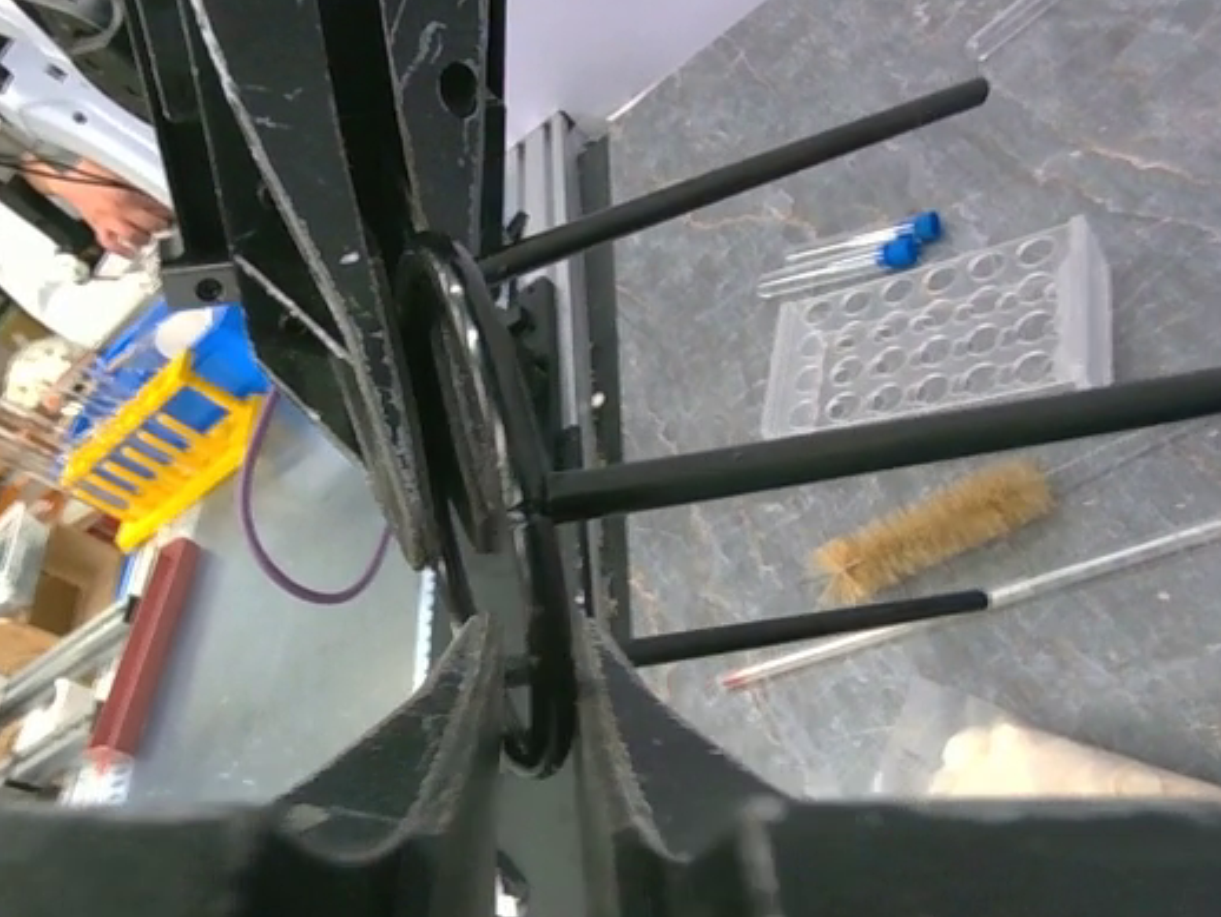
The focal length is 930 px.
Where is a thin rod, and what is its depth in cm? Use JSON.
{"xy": [870, 444], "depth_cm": 10.3}
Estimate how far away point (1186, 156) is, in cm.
37.4
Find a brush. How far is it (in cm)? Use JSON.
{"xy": [991, 503], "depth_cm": 34.6}
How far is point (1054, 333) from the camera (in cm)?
35.3
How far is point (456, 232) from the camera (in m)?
0.162
